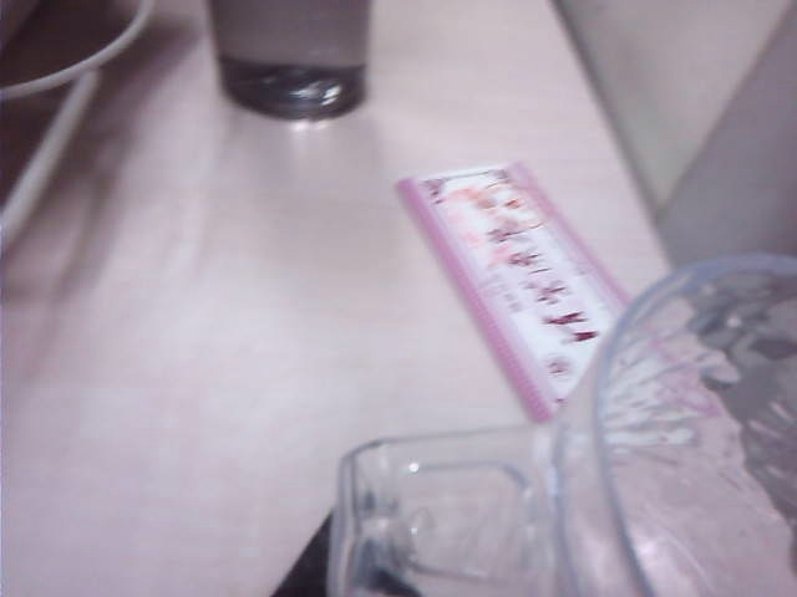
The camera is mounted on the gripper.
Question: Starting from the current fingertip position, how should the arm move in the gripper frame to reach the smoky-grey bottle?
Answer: 4.4 cm left, 5.3 cm up and 19.8 cm forward to reach the smoky-grey bottle.

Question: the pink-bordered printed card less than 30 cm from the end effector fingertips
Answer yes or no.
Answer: Yes

